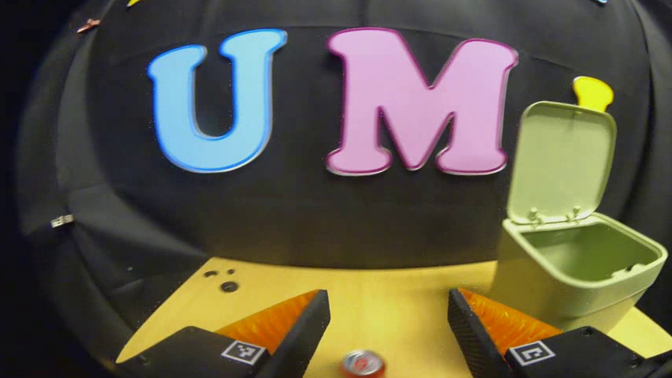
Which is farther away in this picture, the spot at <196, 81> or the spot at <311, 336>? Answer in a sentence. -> The spot at <196, 81> is deeper.
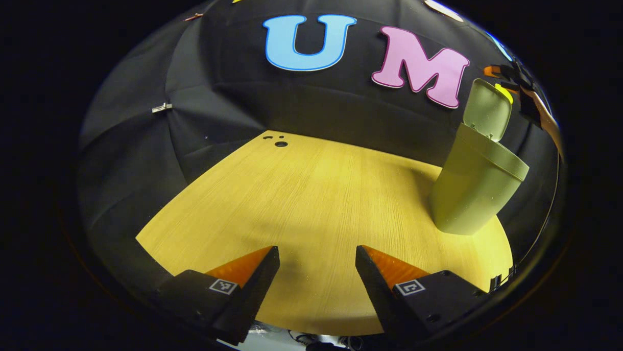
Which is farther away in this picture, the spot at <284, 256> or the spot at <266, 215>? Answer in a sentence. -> The spot at <266, 215> is deeper.
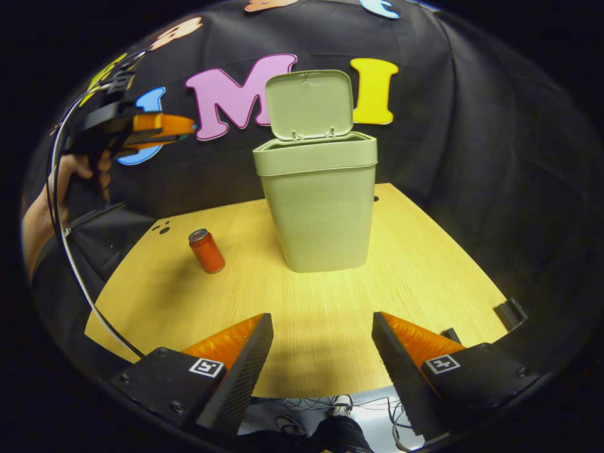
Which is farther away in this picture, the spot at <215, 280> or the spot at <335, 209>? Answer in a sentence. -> The spot at <215, 280> is deeper.
